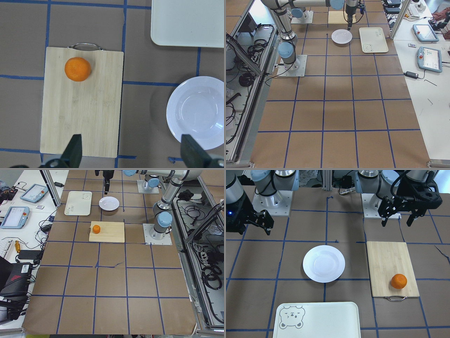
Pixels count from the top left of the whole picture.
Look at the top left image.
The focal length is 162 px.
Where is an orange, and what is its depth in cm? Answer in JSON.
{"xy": [77, 69], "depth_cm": 44.2}
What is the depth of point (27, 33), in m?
0.52
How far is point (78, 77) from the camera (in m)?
0.45
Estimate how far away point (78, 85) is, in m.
0.51
